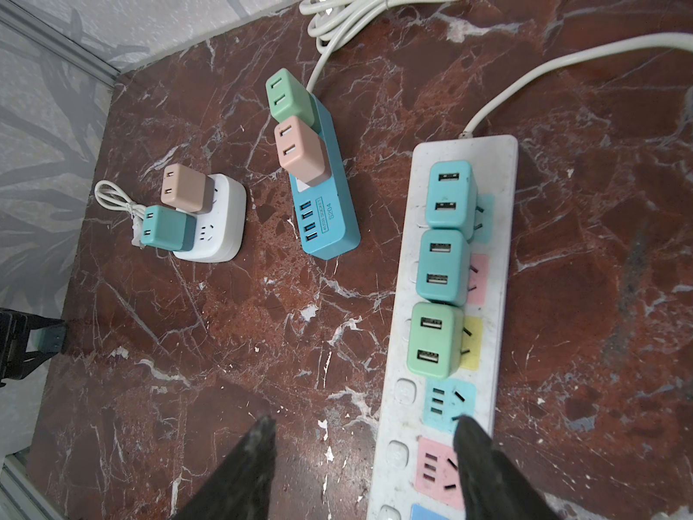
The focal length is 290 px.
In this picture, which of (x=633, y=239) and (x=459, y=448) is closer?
(x=459, y=448)

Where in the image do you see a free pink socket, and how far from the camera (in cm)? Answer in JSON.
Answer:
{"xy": [435, 468], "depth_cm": 19.9}

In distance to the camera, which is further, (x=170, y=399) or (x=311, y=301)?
(x=170, y=399)

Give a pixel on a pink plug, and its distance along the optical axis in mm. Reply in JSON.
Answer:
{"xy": [301, 151], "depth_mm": 244}

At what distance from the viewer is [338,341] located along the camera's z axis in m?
0.285

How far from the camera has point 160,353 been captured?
41.3 centimetres

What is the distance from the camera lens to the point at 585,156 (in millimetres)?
210

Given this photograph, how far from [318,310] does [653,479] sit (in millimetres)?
265

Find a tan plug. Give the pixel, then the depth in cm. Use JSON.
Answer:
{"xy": [184, 186], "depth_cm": 33.0}

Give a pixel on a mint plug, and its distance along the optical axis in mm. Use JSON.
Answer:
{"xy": [289, 96], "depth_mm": 260}

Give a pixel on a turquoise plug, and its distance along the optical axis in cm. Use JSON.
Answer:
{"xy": [168, 228], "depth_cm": 33.9}

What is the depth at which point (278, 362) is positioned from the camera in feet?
1.036

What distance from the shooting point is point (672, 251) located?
179 mm

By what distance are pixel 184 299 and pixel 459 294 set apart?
0.370 m

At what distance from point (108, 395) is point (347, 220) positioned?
1.496 ft

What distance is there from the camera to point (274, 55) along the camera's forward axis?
0.398 metres

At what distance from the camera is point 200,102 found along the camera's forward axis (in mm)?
464

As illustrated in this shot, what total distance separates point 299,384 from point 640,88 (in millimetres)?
362

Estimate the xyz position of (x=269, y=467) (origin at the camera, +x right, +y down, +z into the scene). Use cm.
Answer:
(-2.3, 5.8, 8.9)

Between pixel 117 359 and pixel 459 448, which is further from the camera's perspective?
pixel 117 359

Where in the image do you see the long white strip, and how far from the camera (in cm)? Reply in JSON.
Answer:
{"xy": [498, 288], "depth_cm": 19.8}

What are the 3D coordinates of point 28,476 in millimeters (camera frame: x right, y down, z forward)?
(-548, 350, 532)

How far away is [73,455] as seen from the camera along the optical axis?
474 mm
